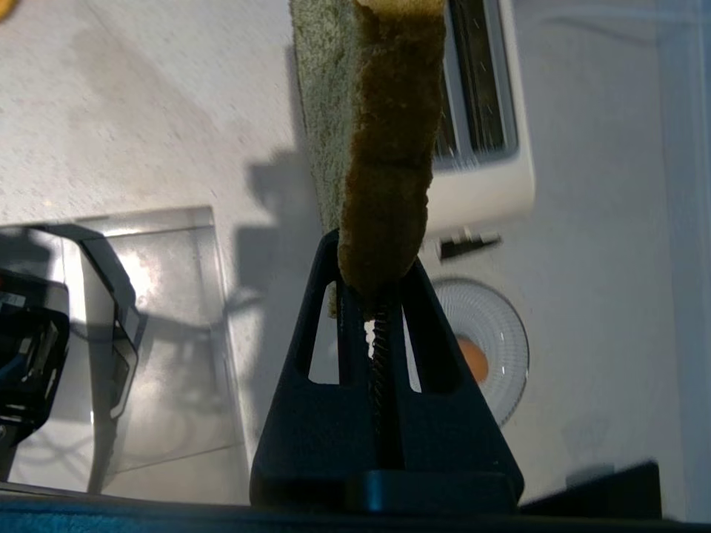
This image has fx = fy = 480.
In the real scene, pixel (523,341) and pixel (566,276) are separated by 11.6 cm, point to point.
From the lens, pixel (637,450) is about 67.5 cm away.
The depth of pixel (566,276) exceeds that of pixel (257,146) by 15.2 cm.
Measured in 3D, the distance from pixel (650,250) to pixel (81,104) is 69.4 cm.
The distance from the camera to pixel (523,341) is 56.0 cm.
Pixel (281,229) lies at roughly 47.6 cm from the camera.
